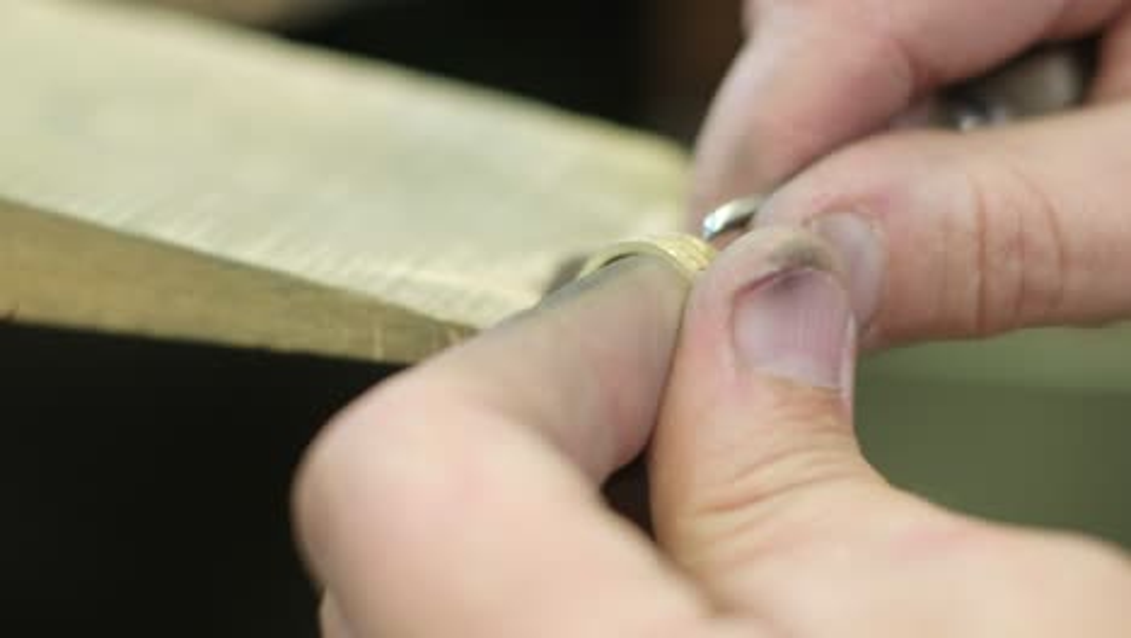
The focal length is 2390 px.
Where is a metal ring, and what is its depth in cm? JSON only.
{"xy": [660, 247], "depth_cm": 31.1}
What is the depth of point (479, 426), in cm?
26.4
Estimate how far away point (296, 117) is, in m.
0.460
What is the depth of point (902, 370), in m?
0.436
